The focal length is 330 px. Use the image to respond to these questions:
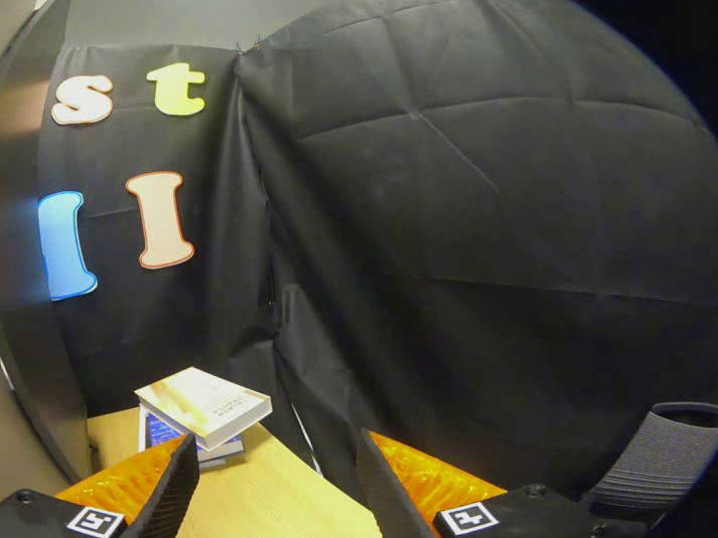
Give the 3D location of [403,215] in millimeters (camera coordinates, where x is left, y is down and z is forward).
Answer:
(-89, -117, 619)

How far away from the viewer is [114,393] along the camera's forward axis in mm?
609

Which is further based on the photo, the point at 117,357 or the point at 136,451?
the point at 117,357

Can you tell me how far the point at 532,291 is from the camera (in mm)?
484

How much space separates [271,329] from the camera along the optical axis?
0.955 metres

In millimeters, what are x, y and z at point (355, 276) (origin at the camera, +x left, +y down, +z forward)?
(6, 18, 750)

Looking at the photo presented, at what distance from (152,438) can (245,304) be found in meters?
0.555

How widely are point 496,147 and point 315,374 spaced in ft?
2.625

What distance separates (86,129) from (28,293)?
610 millimetres

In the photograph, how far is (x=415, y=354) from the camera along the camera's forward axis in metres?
0.668

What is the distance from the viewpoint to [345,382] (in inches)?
33.68

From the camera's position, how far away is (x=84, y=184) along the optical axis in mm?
555

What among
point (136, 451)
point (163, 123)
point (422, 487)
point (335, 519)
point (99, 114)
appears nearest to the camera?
point (422, 487)

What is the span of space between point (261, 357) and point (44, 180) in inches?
34.13

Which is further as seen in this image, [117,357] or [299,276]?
[299,276]

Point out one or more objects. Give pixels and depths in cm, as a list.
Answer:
- booth wall [486, 237]: 52.2 cm

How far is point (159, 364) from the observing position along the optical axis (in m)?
0.725

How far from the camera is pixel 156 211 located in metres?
0.719
